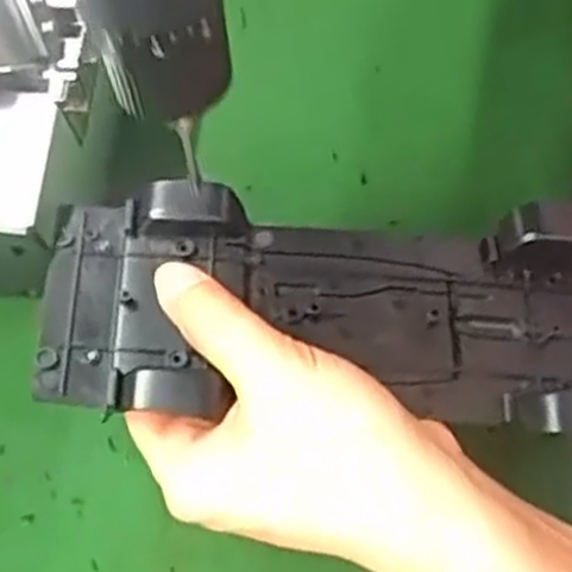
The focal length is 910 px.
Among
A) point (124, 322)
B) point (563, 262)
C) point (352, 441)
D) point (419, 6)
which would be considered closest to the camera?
point (352, 441)

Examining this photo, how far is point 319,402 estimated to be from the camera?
266 mm

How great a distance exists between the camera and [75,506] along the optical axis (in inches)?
13.37

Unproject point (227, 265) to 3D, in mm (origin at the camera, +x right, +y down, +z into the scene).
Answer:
(-20, -7, 305)

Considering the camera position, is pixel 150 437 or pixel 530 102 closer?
pixel 150 437

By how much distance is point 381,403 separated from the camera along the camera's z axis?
268mm

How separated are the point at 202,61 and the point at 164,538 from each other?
183mm

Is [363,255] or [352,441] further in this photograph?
[363,255]

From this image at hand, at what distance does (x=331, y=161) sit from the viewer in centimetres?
38.1

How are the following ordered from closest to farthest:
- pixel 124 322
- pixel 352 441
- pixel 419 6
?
pixel 352 441 < pixel 124 322 < pixel 419 6

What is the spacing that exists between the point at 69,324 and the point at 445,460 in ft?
0.406

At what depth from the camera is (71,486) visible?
342 millimetres

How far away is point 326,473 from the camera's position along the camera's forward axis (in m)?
0.264

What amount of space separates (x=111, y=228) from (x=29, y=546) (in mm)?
126

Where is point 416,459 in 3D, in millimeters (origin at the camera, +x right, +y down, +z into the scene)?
(37, 50, 263)

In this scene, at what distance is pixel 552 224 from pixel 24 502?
0.218 meters

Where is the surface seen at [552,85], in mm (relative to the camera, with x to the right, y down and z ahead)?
(117, -88, 407)

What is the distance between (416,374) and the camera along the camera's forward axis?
0.978 ft

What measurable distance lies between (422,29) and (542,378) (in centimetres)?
17.7

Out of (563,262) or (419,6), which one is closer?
(563,262)

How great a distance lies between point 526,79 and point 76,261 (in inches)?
8.68

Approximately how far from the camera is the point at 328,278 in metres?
0.311

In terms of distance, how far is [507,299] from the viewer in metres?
0.316
